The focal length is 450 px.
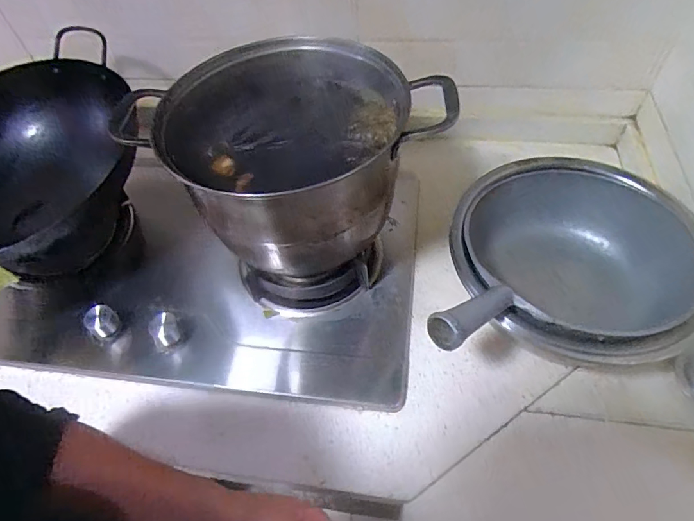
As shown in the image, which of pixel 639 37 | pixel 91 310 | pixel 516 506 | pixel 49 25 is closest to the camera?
pixel 516 506

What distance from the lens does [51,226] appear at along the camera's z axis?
665 mm

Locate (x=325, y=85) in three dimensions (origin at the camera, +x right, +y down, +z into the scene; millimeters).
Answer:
(-28, -227, 580)

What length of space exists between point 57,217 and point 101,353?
22.3cm

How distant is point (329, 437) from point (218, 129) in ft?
1.258

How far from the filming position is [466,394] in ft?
1.759

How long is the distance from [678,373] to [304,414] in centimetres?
44.9

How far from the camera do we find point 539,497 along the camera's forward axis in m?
0.473

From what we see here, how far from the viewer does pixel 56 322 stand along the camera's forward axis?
2.070 ft

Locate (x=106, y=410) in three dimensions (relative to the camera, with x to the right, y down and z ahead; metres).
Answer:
(-0.295, 0.185, 0.550)

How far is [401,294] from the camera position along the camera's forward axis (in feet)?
2.010

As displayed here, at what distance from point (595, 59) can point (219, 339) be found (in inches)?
27.65

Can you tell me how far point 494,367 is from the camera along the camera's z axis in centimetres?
55.3

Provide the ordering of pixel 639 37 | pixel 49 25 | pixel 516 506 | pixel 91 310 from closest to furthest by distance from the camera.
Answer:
pixel 516 506 → pixel 91 310 → pixel 639 37 → pixel 49 25

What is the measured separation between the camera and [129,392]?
56.1 centimetres

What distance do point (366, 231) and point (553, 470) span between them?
0.334 m

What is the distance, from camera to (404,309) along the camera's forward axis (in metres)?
0.599

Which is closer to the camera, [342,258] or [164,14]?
[342,258]

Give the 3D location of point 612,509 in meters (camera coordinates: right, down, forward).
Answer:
(0.275, 0.258, 0.463)

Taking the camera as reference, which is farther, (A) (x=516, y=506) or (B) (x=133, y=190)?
(B) (x=133, y=190)

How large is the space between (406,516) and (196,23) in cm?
73.3

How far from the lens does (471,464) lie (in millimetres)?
491

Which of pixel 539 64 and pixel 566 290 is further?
pixel 539 64
